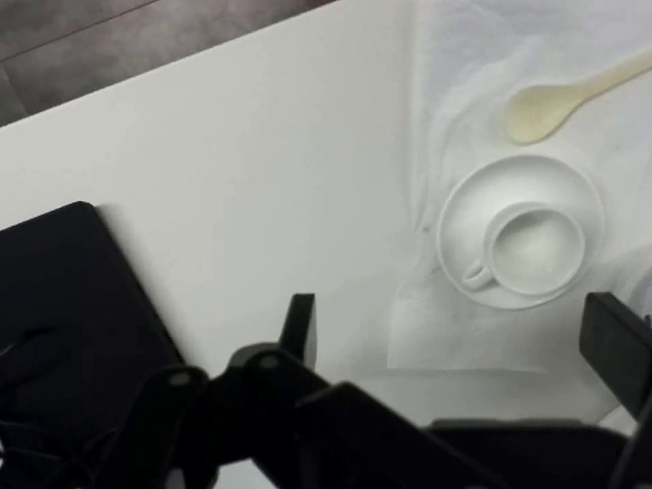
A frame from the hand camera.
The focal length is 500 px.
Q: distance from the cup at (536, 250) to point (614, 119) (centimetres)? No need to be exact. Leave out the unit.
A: 10
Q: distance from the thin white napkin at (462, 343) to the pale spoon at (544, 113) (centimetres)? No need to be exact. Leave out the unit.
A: 18
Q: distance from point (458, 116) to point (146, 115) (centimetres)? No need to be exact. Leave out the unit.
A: 22
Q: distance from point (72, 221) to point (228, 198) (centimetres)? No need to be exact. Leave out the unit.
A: 11
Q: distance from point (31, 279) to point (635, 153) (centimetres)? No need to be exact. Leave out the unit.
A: 45
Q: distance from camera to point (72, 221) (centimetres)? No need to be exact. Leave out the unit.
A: 37
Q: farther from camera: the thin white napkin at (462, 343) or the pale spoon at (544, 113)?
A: thin white napkin
